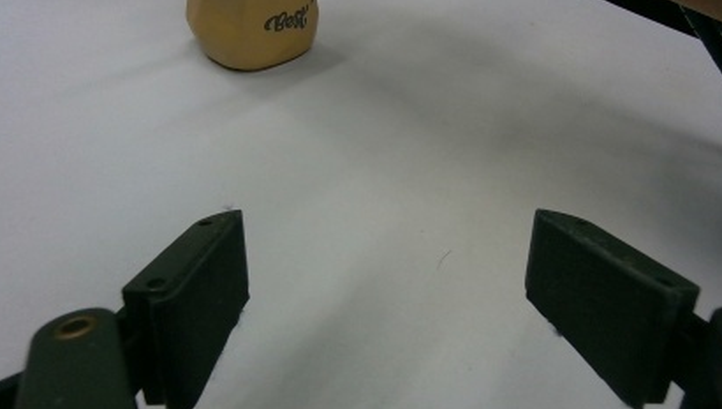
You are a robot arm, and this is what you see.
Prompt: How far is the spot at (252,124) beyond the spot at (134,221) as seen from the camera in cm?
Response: Looks like 5.3 cm.

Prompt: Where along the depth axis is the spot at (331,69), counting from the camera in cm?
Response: Looks like 26.6 cm.

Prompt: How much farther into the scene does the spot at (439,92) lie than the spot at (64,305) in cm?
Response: The gap is 13.4 cm.

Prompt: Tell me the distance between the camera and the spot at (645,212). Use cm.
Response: 23.0 cm from the camera.

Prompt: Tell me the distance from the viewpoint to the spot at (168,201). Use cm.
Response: The camera is 17.5 cm from the spot at (168,201).

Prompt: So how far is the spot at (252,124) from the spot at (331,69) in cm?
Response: I get 8.0 cm.

